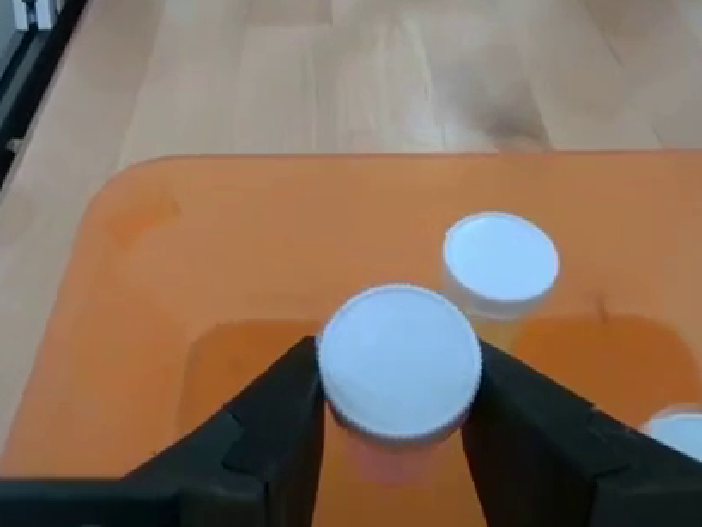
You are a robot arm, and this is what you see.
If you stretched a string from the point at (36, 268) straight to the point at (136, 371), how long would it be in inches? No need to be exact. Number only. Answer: 3
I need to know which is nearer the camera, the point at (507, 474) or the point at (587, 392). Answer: point at (507, 474)
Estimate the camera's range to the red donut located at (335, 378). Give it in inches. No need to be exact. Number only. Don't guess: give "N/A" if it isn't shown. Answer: N/A
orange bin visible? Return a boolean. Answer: true
